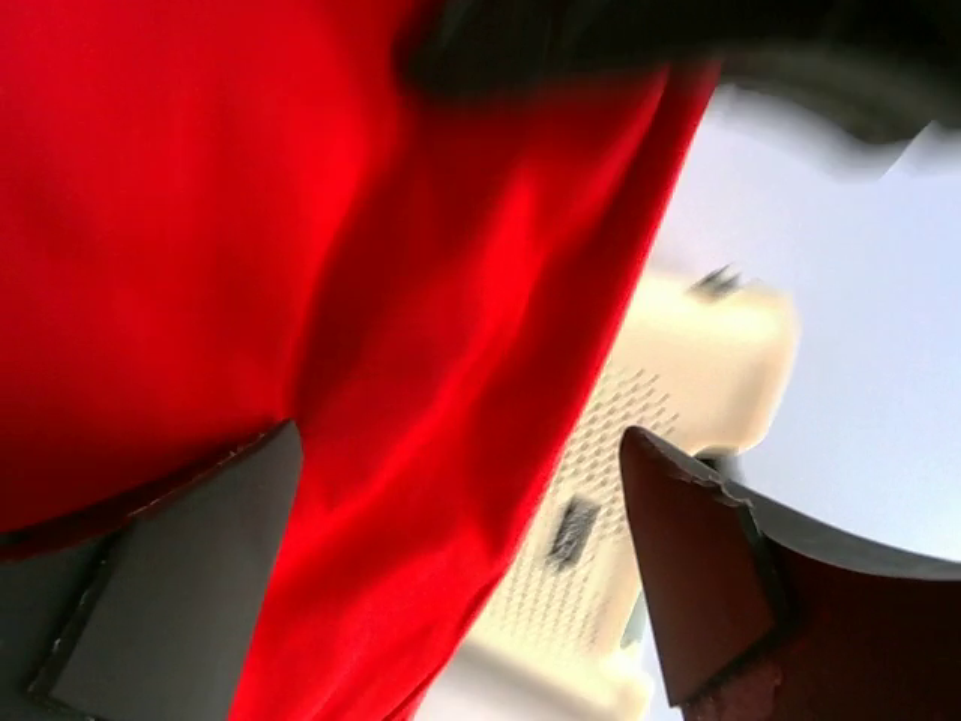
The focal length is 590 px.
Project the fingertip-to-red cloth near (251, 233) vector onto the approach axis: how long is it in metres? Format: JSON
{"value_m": 0.024}
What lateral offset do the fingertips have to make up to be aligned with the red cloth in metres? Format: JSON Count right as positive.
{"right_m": -0.045}
